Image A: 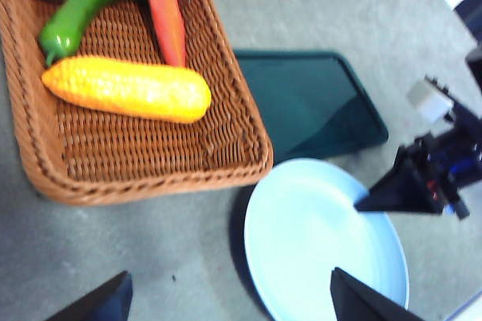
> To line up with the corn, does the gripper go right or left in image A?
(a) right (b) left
(b) left
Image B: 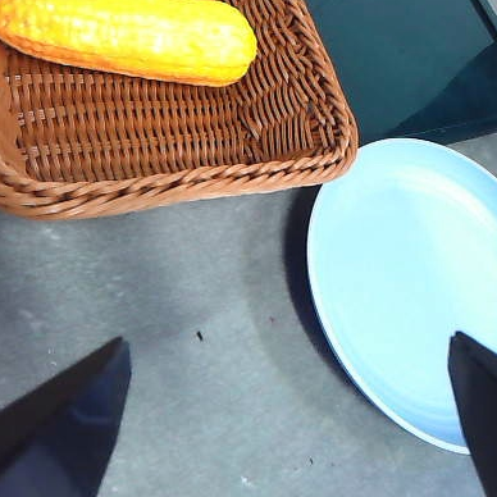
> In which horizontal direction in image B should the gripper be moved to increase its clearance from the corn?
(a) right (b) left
(a) right
